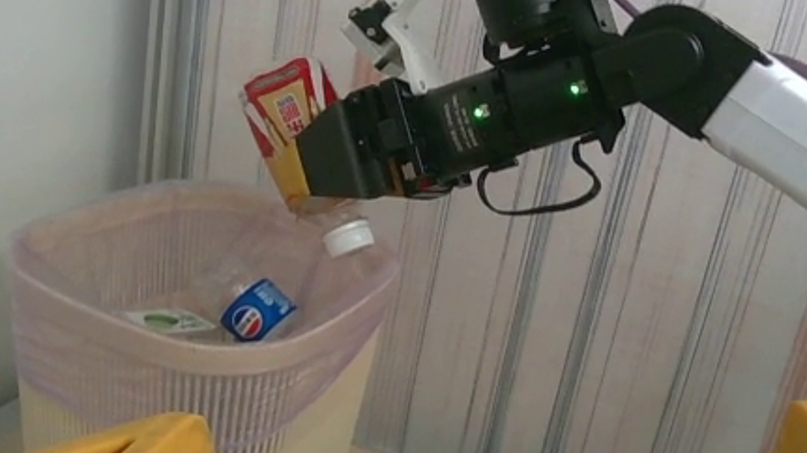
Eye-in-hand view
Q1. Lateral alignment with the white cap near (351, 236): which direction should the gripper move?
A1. Left

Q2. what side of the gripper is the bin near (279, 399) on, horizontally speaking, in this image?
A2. Left

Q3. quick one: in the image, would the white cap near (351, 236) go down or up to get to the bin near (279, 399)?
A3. Down

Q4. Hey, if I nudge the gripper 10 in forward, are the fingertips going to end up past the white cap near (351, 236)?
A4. No

